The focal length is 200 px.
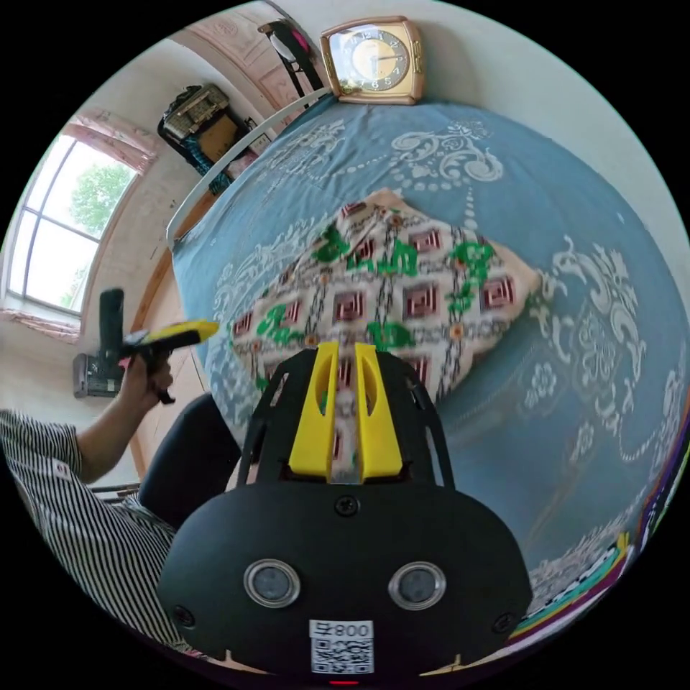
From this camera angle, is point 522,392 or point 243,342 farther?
point 243,342

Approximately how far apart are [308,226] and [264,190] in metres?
0.34

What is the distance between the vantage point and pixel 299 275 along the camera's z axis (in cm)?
36.8

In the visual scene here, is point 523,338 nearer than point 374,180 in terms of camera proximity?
Yes

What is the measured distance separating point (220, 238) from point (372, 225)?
0.58m

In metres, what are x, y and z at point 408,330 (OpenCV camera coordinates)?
(0.094, -0.032, 0.298)

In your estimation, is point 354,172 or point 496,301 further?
point 354,172

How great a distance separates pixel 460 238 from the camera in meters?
0.27

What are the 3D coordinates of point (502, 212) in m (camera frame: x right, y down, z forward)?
(0.308, -0.275, 0.270)

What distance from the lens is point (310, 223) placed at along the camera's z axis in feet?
1.39

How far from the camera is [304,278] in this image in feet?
1.19

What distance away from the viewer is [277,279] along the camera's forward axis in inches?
15.39

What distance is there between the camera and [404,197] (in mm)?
351

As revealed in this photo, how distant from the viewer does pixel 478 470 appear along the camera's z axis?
0.770ft

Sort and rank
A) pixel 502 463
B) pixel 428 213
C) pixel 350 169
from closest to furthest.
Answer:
pixel 502 463
pixel 428 213
pixel 350 169

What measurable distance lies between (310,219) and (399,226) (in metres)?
0.23

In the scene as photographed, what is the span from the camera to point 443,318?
278mm

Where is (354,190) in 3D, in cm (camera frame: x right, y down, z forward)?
(1.9, -38.7, 39.7)

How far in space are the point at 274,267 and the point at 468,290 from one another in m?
0.41

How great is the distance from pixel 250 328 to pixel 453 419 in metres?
0.40

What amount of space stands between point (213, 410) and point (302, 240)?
18.64 inches

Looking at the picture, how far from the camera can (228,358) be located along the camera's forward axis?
438 millimetres

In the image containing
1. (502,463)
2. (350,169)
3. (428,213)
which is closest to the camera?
(502,463)
